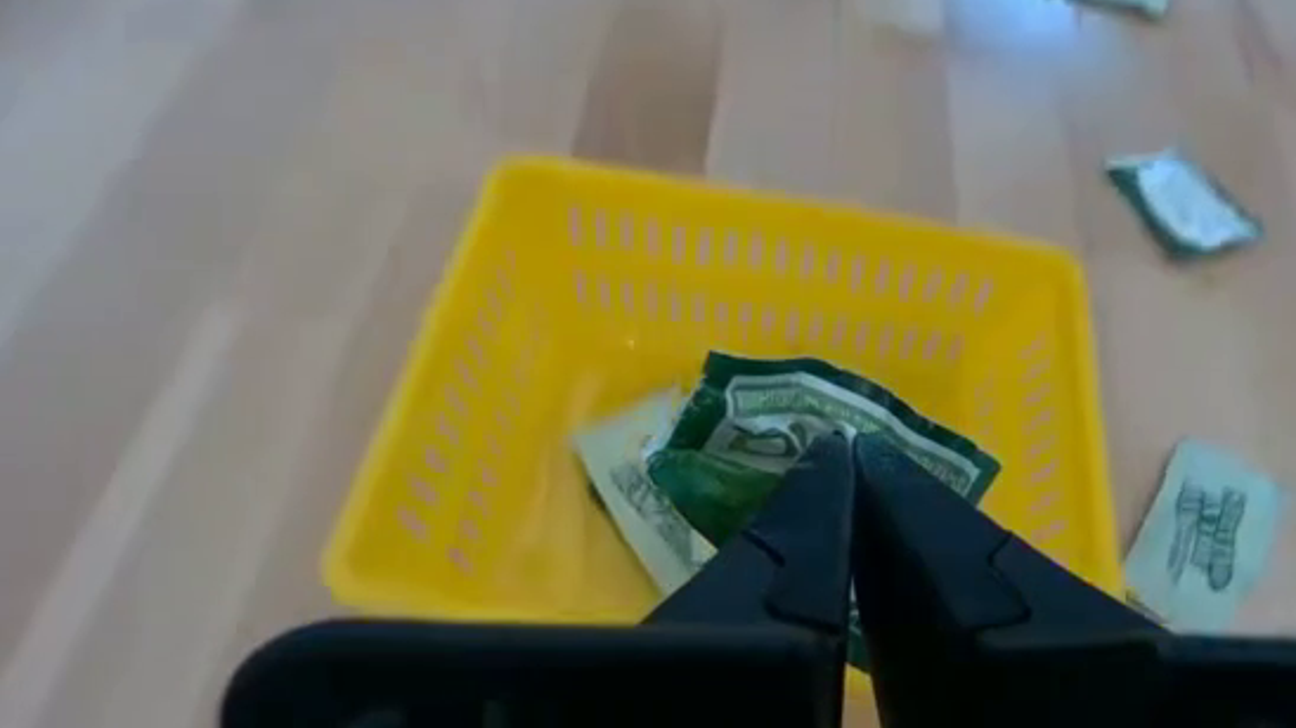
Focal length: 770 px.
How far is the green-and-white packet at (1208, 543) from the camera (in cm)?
21.6
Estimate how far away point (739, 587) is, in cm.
6.4
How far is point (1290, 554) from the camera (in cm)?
22.0
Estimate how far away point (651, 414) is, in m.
0.21
